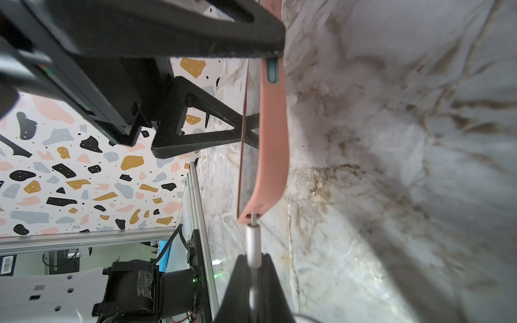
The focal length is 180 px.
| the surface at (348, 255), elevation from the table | 0.0 centimeters. |
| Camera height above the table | 10.9 centimeters. |
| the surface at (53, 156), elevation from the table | 30.3 centimeters. |
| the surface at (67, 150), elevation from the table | 27.7 centimeters. |
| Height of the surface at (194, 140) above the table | 8.0 centimeters. |
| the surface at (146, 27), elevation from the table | 11.4 centimeters. |
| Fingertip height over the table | 5.5 centimeters. |
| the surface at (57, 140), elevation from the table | 29.2 centimeters. |
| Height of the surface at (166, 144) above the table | 9.9 centimeters. |
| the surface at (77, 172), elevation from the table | 26.2 centimeters. |
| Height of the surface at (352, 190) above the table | 0.0 centimeters. |
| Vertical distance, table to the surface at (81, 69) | 13.4 centimeters. |
